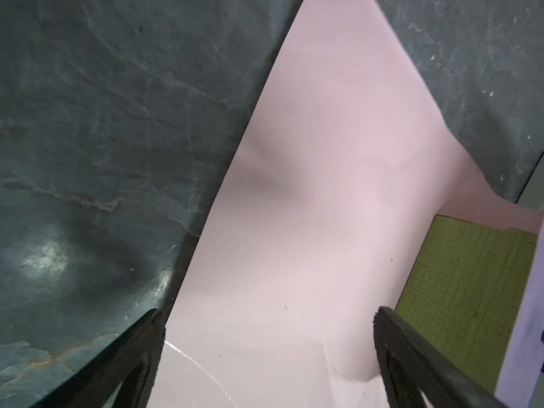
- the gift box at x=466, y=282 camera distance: 18.3 cm
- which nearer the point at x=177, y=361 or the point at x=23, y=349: the point at x=23, y=349
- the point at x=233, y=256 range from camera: 12.8 cm
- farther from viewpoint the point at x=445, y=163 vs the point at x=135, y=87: the point at x=445, y=163
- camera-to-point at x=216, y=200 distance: 11.6 cm
